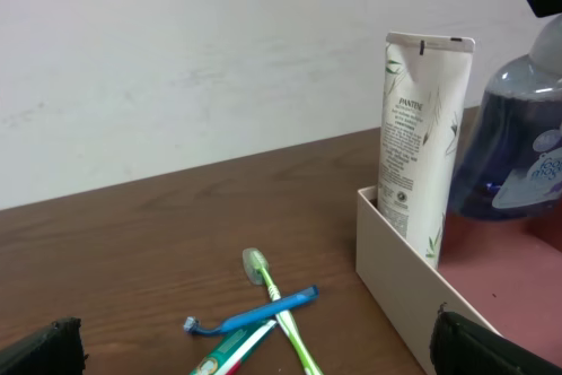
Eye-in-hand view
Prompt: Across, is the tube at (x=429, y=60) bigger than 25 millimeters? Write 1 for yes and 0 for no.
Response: 1

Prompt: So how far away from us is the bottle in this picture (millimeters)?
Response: about 211 millimeters

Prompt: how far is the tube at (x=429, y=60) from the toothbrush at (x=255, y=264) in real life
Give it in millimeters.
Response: about 231 millimeters

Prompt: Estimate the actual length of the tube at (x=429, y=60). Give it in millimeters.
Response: about 133 millimeters

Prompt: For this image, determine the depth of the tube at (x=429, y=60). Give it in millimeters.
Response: about 222 millimeters

